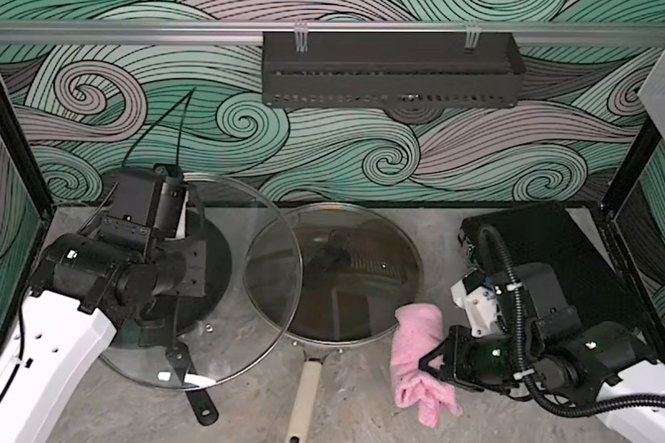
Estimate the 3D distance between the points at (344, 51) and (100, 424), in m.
0.711
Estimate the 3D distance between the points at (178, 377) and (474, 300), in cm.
43.8
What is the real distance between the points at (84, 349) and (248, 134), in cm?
75.5
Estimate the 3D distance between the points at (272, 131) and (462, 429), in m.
0.635
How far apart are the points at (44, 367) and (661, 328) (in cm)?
108.7
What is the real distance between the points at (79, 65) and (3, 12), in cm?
13.6
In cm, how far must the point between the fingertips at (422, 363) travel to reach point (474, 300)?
11.4
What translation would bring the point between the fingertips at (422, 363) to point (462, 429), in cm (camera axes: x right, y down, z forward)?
8.8, 12.5, 12.8
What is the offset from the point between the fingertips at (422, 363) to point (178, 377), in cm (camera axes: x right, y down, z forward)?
-34.3, 3.6, 8.3
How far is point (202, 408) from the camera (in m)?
0.826
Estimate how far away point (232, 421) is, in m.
0.935
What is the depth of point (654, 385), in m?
0.520
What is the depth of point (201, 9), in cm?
96.5
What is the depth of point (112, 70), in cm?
104.8
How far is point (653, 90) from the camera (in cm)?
99.6
